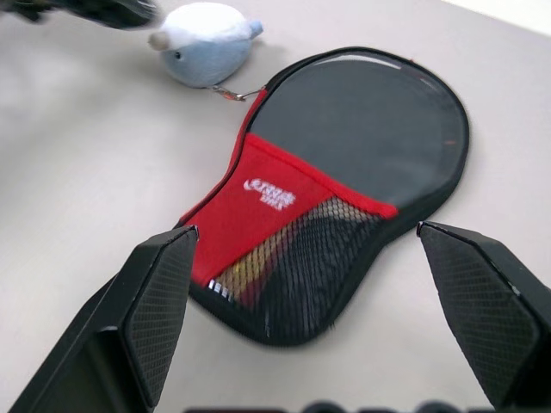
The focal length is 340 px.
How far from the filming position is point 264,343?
20.0 centimetres

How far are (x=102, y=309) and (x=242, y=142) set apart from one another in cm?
21.6

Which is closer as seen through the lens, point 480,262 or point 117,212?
point 480,262

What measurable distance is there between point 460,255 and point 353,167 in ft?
0.603

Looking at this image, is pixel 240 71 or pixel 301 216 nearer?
pixel 301 216

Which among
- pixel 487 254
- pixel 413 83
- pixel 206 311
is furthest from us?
pixel 413 83

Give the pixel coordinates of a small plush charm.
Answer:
[207, 41]

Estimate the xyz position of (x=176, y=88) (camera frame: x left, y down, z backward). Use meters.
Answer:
(0.089, -0.111, -0.318)

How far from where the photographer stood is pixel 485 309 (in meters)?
0.072

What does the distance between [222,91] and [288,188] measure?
13.1 cm

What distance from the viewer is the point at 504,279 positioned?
0.220 feet

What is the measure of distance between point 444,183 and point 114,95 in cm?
29.6

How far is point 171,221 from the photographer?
0.247m

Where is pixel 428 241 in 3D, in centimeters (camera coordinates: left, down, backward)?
(-4.7, 1.0, -10.1)

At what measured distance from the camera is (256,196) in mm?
242

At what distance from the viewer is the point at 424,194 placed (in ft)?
0.821

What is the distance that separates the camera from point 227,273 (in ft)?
0.709

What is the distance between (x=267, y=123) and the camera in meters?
0.278
